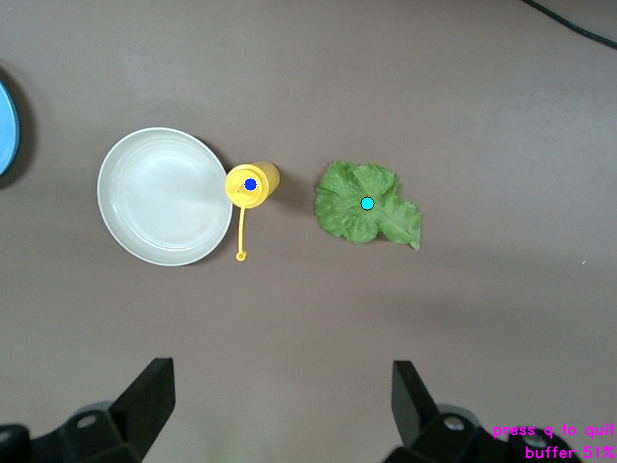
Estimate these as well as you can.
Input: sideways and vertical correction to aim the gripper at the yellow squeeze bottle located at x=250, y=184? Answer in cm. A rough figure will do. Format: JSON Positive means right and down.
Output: {"right_cm": -5, "down_cm": -8}
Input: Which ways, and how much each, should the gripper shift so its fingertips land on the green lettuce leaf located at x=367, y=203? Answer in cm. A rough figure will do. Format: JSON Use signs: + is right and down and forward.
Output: {"right_cm": 9, "down_cm": -6, "forward_cm": 37}
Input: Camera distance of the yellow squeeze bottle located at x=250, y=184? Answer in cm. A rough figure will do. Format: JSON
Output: {"estimate_cm": 39}
